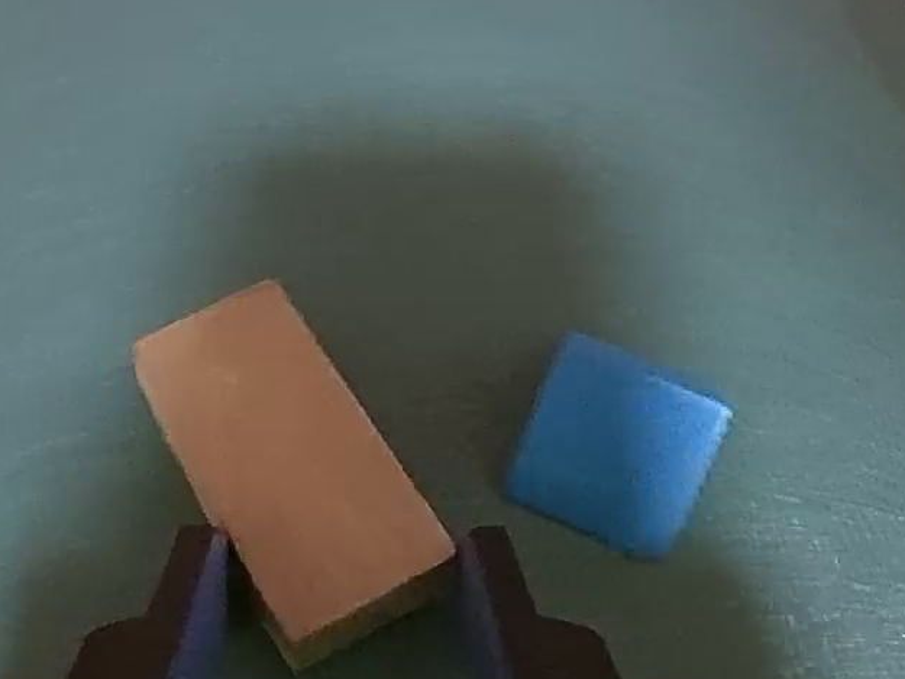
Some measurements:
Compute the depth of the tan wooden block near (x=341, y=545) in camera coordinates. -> About 12.0 cm.
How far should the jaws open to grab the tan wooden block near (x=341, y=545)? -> About 2.8 cm.
